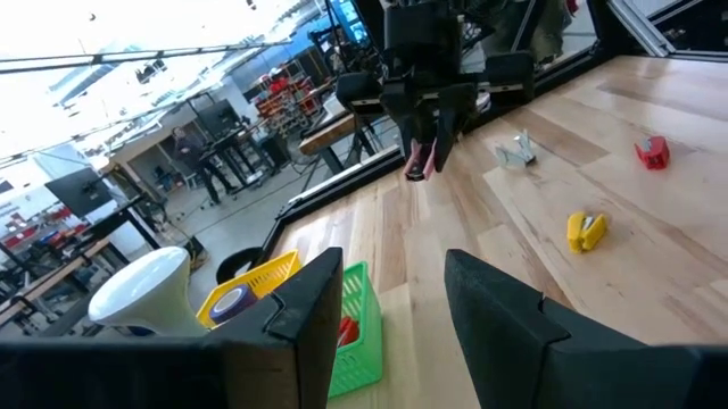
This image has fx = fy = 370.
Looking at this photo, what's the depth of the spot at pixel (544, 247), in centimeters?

35.9 cm.

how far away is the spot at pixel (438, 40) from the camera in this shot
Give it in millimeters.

312 mm.

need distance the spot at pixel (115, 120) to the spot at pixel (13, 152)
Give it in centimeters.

98.4 cm.

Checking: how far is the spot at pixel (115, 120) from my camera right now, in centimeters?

430.2 cm.

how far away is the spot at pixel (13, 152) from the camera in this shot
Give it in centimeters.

374.0 cm.

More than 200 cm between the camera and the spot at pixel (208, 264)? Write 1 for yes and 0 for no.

1

